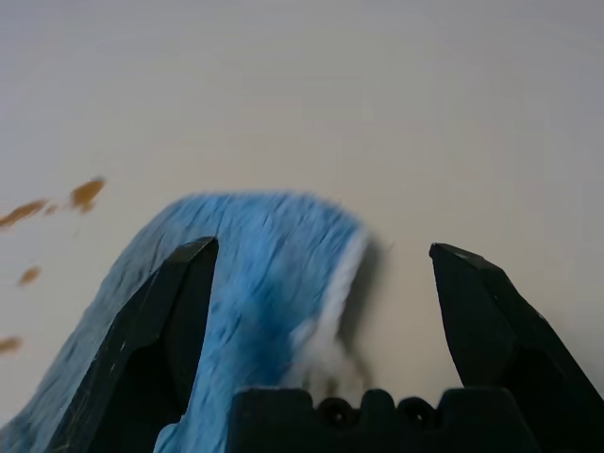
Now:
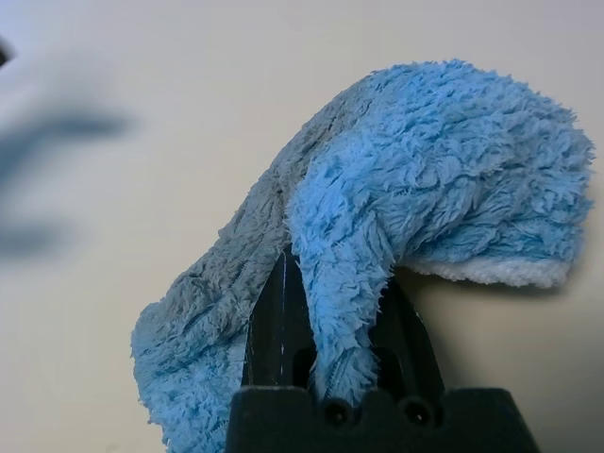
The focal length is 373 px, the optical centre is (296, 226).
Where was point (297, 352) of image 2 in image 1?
on the gripper
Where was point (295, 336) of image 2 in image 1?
on the gripper
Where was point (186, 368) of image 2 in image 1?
out of view
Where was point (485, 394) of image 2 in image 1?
on the gripper
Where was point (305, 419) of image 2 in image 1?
on the gripper
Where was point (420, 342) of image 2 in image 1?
on the gripper
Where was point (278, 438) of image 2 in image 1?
on the gripper
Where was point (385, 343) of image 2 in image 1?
on the gripper
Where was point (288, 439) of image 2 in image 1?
on the gripper
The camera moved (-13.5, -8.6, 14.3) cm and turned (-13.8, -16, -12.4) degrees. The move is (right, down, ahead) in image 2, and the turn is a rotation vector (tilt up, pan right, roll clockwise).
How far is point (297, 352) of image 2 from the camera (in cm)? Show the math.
In image 1: it moves with the camera, so can't triangulate
Depth: about 7.8 cm
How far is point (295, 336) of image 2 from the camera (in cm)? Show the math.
In image 1: it moves with the camera, so can't triangulate
Depth: about 8.1 cm
